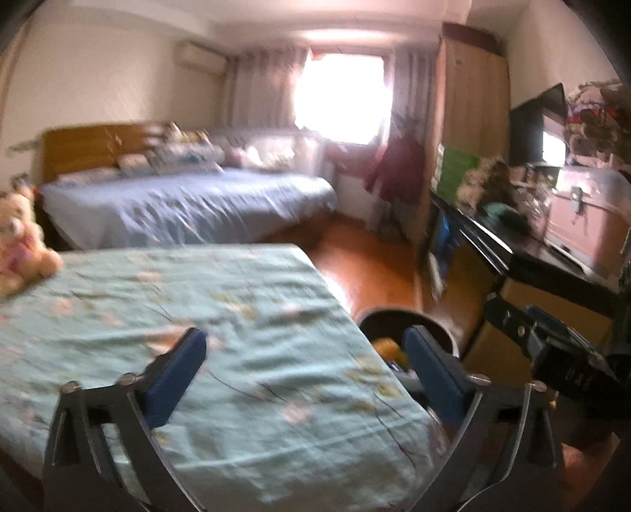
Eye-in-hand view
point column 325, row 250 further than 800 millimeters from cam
yep
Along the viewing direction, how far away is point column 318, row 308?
38.0 centimeters, roughly.
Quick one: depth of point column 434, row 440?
Estimated at 17.6 centimeters.
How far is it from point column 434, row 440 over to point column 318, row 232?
Somewhere around 188.9 centimeters.
